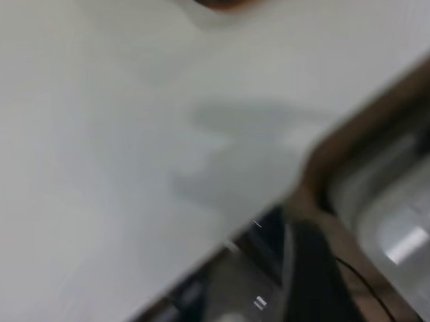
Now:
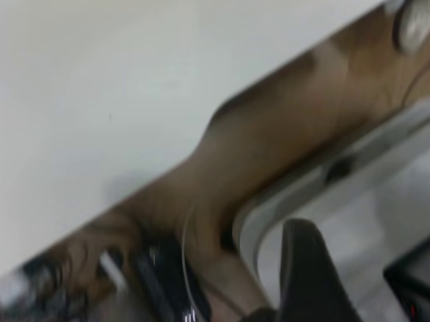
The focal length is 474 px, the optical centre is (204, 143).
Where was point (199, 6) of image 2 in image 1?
[279, 66]
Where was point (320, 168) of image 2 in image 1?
[411, 136]
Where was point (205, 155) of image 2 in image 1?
hidden
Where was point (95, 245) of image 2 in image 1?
hidden
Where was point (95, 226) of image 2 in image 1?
hidden
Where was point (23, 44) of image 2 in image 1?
[144, 126]
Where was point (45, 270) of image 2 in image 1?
hidden
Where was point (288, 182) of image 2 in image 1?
[381, 150]
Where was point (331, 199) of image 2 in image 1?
[426, 177]
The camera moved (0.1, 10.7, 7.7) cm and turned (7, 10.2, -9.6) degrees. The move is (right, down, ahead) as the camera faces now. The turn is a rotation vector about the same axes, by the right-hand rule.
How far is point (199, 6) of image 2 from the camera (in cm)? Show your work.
In image 1: (279, 66)
Lens distortion: small
Corrected for the turn = (279, 66) rotated by (-7, -10.2, 9.6) degrees = (201, 131)
Shift in y = 131 − 6 = 125 px
Pixels from centre = 131 − 143 = -12 px
Depth = (focal length × move down − pixels from centre × move ahead) ÷ shift = (474 × 10.7 − (-12) × 7.7) ÷ 125 = (5071.8 − (-92.4)) ÷ 125 = 5164.2 ÷ 125 = 41.3 cm
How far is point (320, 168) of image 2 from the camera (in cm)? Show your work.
In image 1: (411, 136)
Lens distortion: small
Corrected for the turn = (411, 136) rotated by (-7, -10.2, 9.6) degrees = (312, 219)
Shift in y = 219 − 168 = 51 px
Pixels from centre = 219 − 143 = 76 px
Depth = (focal length × move down − pixels from centre × move ahead) ÷ shift = (474 × 10.7 − 76 × 7.7) ÷ 51 = (5071.8 − 585.2) ÷ 51 = 4486.6 ÷ 51 = 88.0 cm
